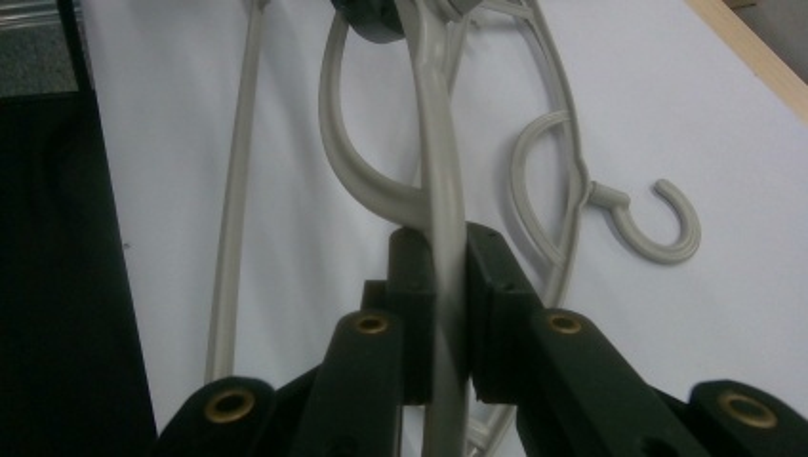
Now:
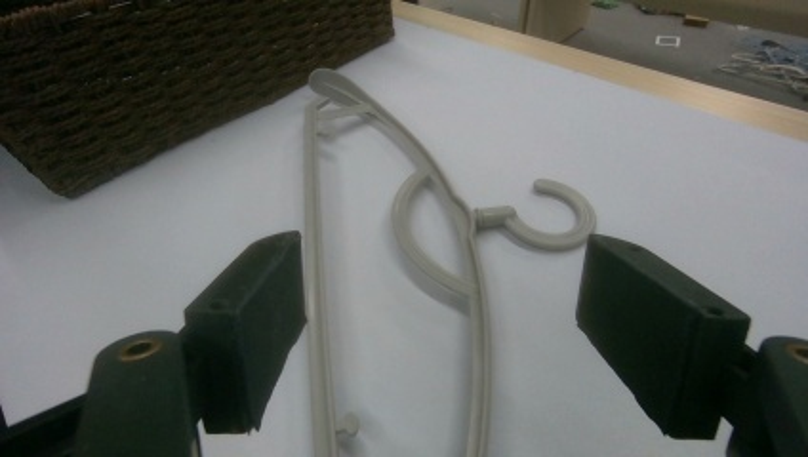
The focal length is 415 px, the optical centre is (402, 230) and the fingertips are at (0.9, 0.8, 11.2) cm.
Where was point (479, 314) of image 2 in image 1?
[558, 286]
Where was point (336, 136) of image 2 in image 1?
[483, 30]
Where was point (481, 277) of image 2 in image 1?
[573, 251]
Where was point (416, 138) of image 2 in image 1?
[564, 73]
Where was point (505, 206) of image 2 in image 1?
[623, 193]
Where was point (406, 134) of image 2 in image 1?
[557, 64]
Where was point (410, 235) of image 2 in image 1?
[523, 176]
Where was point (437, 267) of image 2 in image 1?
[535, 220]
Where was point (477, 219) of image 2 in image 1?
[591, 193]
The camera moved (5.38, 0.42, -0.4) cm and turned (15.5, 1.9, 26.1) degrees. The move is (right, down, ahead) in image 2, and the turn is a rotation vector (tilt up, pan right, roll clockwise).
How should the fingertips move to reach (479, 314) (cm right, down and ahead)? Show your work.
Same point in image 1: (558, 286)
Lens distortion: small
Without the rotation = (558, 286) rotated by (-15.5, -1.9, -26.1) degrees = (585, 325)
Disparity in x = 585 − 479 = 106 px
Pixels from centre = 585 − 402 = 183 px
Depth = (focal length × move right − pixels from centre × move ahead) / disparity = (415 × 5.38 − 183 × (-0.4)) / 106 = (2232.7 − (-73.2)) / 106 = 2305.9 / 106 = 21.8 cm
Right of the camera = (x − centre x) × depth / focal length = (479 − 402) × 21.8 / 415 = 4.0 cm
Down from the camera = (y − centre y) × depth / focal length = (314 − 230) × 21.8 / 415 = 4.4 cm
From the fingertips = (right, down, depth) − fingertips = (4.0, 4.4, 21.8) − (0.9, 0.8, 11.2) = (3.1, 3.6, 10.6) cm
Between the fingers? no
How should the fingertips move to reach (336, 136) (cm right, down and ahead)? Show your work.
Same point in image 1: (483, 30)
Lens distortion: small
Without the rotation = (483, 30) rotated by (-15.5, -1.9, -26.1) degrees = (399, 142)
Disparity in x = 399 − 336 = 63 px
Pixels from centre = 399 − 402 = -3 px
Depth = (focal length × move right − pixels from centre × move ahead) / disparity = (415 × 5.38 − (-3) × (-0.4)) / 63 = (2232.7 − 1.2) / 63 = 2231.5 / 63 = 35.4 cm
Right of the camera = (x − centre x) × depth / focal length = (336 − 402) × 35.4 / 415 = -5.6 cm
Down from the camera = (y − centre y) × depth / focal length = (136 − 230) × 35.4 / 415 = -8.0 cm
From the fingertips = (right, down, depth) − fingertips = (-5.6, -8.0, 35.4) − (0.9, 0.8, 11.2) = (-6.5, -8.8, 24.2) cm
Between the fingers? no
